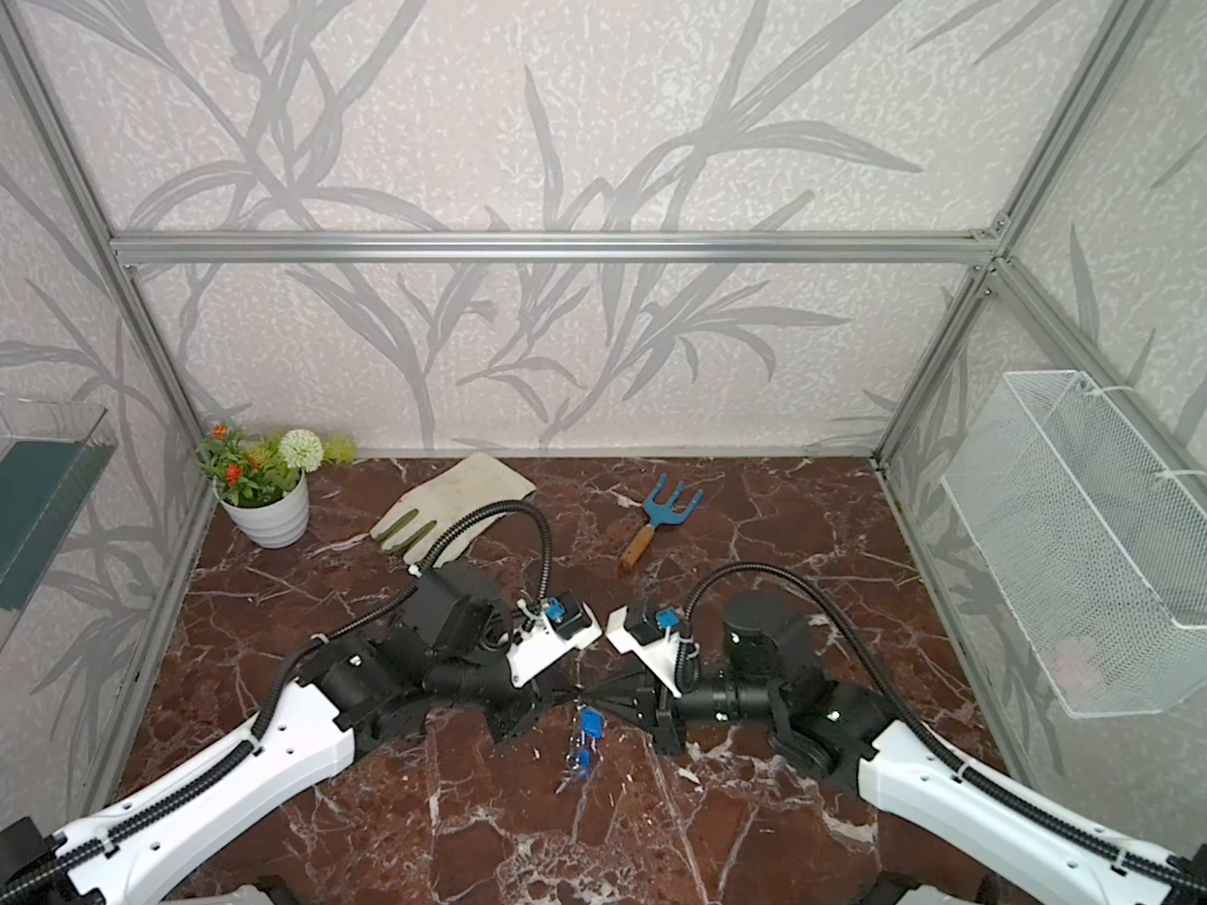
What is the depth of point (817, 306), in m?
1.081
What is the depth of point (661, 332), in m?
1.109
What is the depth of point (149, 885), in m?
0.426
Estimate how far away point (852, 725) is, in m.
0.572
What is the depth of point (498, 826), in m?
0.846
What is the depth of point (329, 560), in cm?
109.7
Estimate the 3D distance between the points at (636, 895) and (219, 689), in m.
0.592
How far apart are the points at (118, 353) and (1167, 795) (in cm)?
139.2
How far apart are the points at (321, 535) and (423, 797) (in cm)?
45.7
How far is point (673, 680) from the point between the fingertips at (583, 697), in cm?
11.6
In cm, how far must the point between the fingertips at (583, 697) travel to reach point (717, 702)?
13.9
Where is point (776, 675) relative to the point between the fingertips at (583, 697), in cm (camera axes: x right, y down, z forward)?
15.2, -4.9, -12.3
